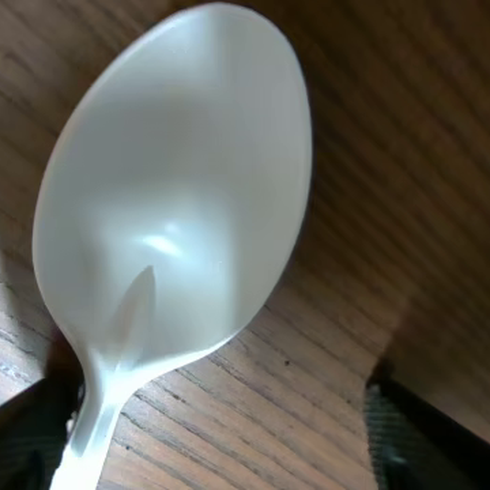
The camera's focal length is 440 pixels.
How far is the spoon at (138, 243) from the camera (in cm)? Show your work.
Physical span ~ 4.0 cm
Endpoints: (38, 203), (268, 295)
Apparent span = sqrt((268 - 38)**2 + (295 - 203)**2) = 248 px
Distance from the camera = focal length * physical span / apparent span = 440 * 4.0 / 248 = 7.1 cm
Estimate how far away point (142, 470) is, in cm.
10.7
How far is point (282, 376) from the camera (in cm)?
9.3
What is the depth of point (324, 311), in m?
0.086
